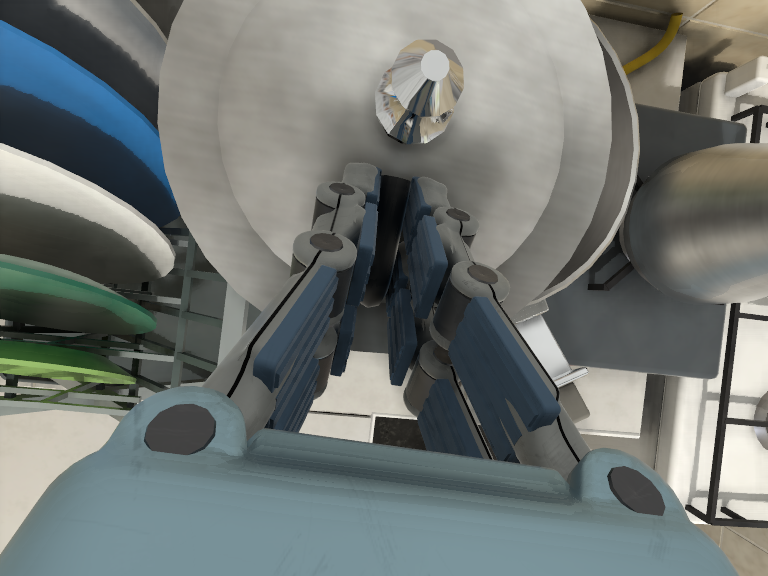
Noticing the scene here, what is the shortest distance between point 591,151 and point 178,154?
0.183m

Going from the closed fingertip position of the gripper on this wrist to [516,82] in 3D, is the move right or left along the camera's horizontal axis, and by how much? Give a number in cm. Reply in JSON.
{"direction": "right", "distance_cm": 5.7}

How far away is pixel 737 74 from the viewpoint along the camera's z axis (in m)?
0.489

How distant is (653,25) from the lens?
51.6cm

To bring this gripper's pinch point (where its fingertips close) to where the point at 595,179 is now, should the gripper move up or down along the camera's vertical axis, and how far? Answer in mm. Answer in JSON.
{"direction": "up", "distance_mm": 37}

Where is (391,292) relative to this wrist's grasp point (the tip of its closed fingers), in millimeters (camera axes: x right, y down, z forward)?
(3, 15, 2)

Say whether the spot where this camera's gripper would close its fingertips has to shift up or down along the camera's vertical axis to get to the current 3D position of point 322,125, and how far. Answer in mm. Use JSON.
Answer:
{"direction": "up", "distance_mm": 52}

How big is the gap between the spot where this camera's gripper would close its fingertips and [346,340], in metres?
0.044

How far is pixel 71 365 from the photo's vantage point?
0.253 m

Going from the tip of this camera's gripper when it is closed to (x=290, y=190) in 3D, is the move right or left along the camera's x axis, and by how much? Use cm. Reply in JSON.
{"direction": "left", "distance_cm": 3.8}

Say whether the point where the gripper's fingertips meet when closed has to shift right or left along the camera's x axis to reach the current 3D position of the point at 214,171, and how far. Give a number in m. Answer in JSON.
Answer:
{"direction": "left", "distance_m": 0.071}

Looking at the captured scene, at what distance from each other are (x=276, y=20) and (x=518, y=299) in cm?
15.8

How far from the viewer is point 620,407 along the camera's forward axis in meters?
0.519

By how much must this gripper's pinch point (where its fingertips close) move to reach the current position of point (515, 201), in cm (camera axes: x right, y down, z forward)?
(5.9, -2.5, 3.3)

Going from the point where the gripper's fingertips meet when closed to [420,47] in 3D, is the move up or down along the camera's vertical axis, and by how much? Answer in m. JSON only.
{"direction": "up", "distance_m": 0.053}

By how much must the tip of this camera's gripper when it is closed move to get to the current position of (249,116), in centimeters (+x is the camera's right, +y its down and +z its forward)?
(-5.4, -5.6, 1.7)

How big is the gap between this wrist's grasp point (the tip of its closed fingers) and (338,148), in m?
0.050

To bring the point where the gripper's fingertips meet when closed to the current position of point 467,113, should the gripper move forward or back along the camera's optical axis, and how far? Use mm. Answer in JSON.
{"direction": "forward", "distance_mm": 21}

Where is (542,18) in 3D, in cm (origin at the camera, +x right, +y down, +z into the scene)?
(6.9, -11.8, 17.7)

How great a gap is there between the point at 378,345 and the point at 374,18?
0.449ft
